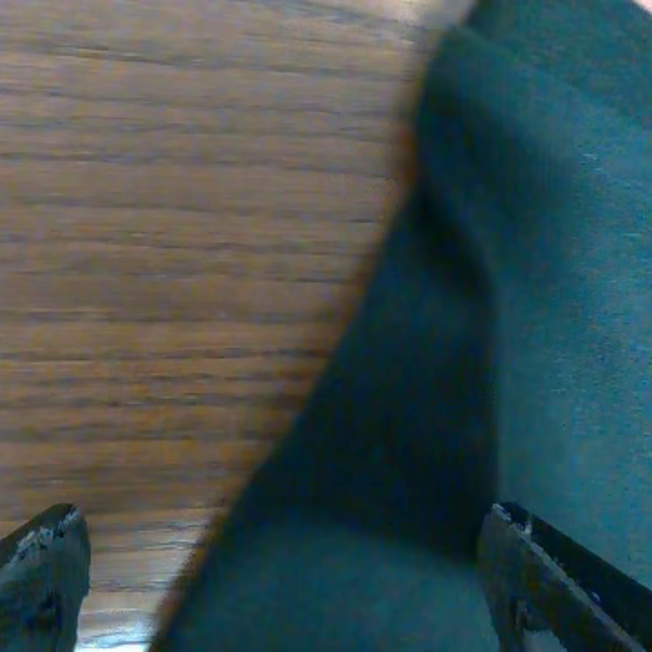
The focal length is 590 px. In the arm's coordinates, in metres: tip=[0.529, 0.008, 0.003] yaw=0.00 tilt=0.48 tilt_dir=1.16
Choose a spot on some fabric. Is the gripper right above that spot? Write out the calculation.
Fabric: at (594, 370)
Spot straight below the gripper: (278, 529)
Error right in the image: about 0.053 m
Error up in the image: about 0.027 m
Image right, in the arm's axes = (cos(yaw), sin(yaw)) = (cos(0.00), sin(0.00)) = (1.000, 0.000)
Image up, in the arm's axes = (-sin(yaw), cos(yaw)) = (0.000, 1.000)
Move = error right * image right + error up * image up = 0.053 * (1.000, 0.000) + 0.027 * (0.000, 1.000) = (0.053, 0.027) m
New position = tip + move = (0.529, 0.008) + (0.053, 0.027) = (0.582, 0.035) m
Distance to move = sqrt(0.053^2 + 0.027^2) = 0.059 m
Lined up (within 0.02 m)? 0.059 >= 0.02, so no
